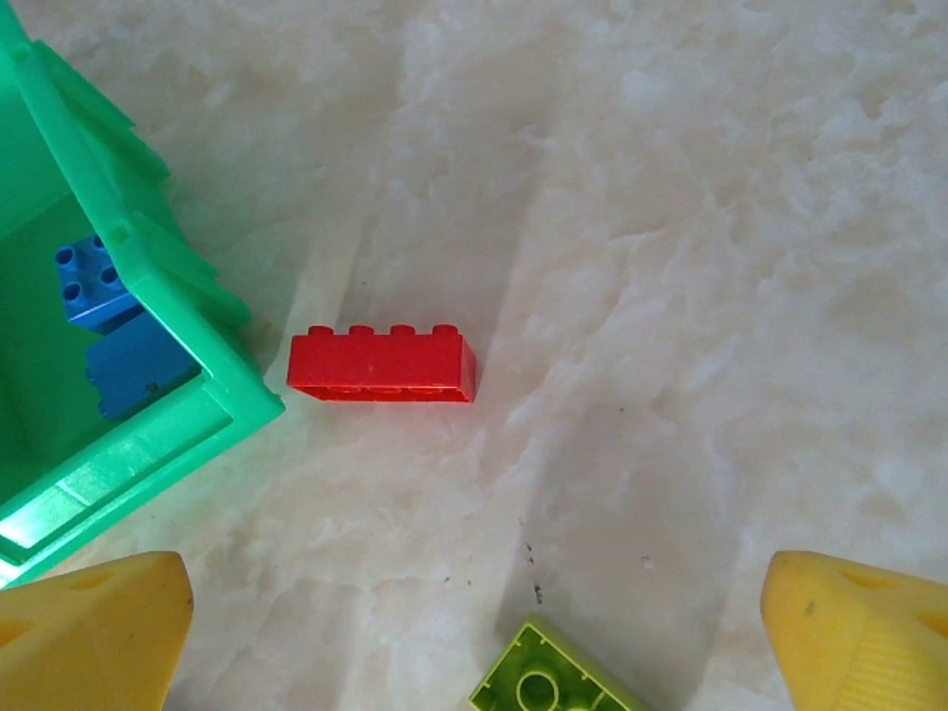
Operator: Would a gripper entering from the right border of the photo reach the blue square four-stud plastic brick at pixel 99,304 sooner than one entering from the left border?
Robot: no
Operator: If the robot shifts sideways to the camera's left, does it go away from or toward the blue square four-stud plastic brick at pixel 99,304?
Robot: toward
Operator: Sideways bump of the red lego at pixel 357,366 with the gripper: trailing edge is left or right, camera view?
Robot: right
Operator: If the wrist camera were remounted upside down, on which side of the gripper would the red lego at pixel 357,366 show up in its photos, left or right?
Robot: right
